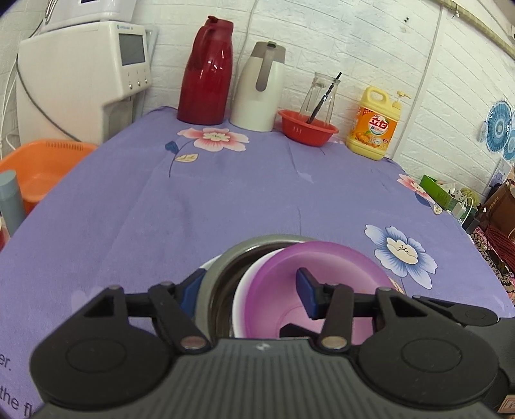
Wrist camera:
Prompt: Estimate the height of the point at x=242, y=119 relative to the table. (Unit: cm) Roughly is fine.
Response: 2 cm

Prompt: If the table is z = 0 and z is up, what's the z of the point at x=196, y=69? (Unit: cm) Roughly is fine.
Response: 14 cm

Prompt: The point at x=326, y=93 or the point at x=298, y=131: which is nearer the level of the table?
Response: the point at x=298, y=131

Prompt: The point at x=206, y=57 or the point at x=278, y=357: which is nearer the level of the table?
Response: the point at x=278, y=357

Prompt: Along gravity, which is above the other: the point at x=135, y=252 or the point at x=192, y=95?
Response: the point at x=192, y=95

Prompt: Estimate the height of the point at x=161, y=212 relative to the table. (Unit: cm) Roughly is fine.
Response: 0 cm

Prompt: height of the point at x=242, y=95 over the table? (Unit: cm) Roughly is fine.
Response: 9 cm

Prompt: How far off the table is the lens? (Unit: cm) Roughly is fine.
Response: 18 cm

